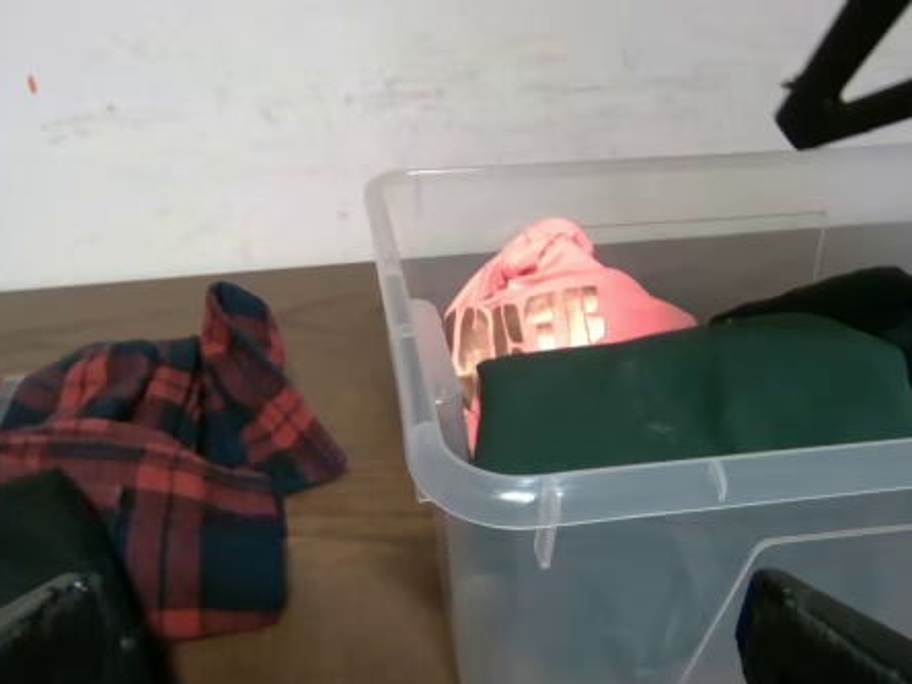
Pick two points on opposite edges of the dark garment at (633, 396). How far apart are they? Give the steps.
Physical span ≈ 17.0 cm
Endpoints: (482, 411), (904, 370)
Span in pixels = √((904 - 482)² + (411 - 370)²) = 424 px
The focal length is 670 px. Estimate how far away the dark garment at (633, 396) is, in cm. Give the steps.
Distance from the camera = focal length × physical span / span in pixels = 670 × 17.0 / 424 = 26.9 cm
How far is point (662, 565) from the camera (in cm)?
19.6
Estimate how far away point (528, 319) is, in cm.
36.6
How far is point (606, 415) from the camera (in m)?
0.282
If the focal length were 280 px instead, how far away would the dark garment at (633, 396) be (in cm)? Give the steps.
Distance from the camera = focal length × physical span / span in pixels = 280 × 17.0 / 424 = 11.2 cm
